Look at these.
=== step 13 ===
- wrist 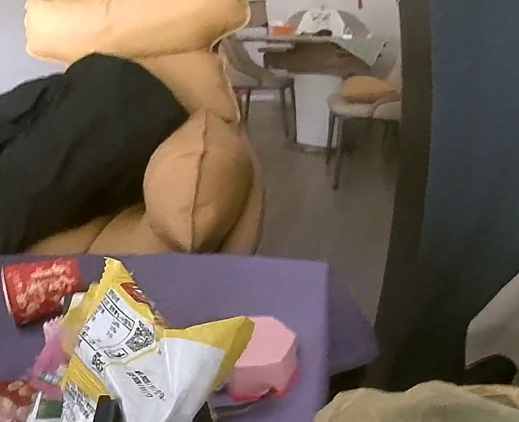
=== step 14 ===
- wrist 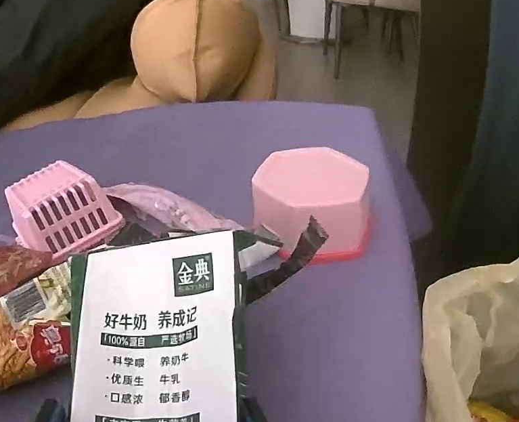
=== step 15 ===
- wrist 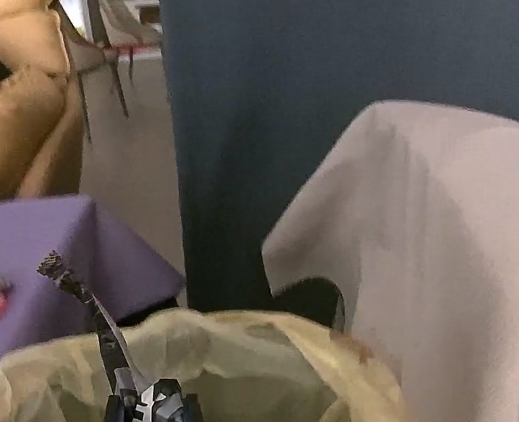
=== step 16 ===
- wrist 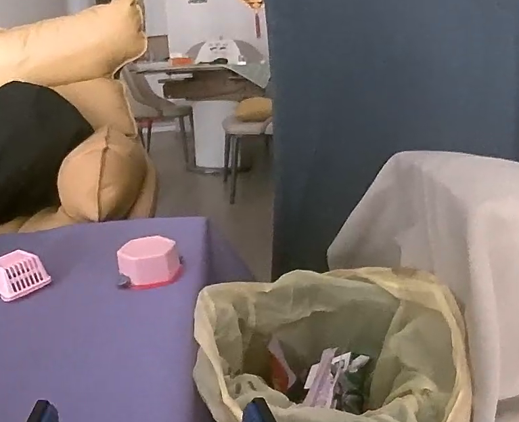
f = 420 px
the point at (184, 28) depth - 165.3 inches
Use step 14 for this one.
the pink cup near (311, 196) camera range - 8.0 inches
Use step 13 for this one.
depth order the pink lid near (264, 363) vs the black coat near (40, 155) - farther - The black coat
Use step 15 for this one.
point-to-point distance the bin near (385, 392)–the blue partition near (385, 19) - 10.7 inches
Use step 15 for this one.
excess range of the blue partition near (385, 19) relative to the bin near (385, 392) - 5.3 inches
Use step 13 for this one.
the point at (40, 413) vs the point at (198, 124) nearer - The point at (40, 413)
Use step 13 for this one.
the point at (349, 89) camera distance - 84.8 inches
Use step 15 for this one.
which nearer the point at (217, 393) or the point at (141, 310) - The point at (217, 393)
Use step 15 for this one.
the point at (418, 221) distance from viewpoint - 7.7 inches
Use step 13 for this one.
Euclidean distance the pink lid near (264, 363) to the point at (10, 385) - 8.3 inches
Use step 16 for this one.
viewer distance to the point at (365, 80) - 21.0 inches
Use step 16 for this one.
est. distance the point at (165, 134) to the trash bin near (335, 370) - 159.0 inches
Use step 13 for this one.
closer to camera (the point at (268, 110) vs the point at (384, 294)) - The point at (384, 294)
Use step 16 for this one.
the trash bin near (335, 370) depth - 15.1 inches
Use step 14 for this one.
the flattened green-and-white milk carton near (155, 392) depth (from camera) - 4.0 inches
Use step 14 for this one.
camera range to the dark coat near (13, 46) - 19.0 inches
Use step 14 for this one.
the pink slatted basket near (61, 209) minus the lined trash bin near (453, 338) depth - 1.9 inches
